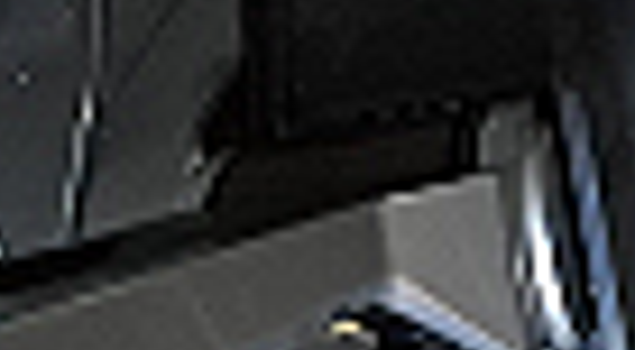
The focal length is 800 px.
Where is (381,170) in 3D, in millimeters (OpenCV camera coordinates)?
(29, -2, 348)

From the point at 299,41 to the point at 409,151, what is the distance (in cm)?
17.3

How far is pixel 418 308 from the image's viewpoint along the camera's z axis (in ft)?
0.869

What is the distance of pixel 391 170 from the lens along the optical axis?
346mm

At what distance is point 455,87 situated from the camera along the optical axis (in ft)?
1.457

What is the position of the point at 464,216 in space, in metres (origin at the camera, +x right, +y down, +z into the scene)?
(0.053, 0.015, 0.285)

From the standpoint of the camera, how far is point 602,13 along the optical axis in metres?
0.380

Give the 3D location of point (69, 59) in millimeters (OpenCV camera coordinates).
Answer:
(-162, -77, 551)

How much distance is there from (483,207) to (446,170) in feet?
0.130

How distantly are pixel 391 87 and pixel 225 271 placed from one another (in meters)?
0.294

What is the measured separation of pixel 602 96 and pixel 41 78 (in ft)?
1.222

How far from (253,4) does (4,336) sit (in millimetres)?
380

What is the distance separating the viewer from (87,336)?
150 mm

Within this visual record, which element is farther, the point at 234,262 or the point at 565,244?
the point at 565,244

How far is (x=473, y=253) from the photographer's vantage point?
0.942 feet

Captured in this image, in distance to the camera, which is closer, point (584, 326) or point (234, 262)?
point (234, 262)

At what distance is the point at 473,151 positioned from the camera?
330 millimetres

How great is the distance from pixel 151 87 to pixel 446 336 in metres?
0.300

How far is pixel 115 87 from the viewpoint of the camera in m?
0.532

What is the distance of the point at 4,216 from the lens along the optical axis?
576 millimetres
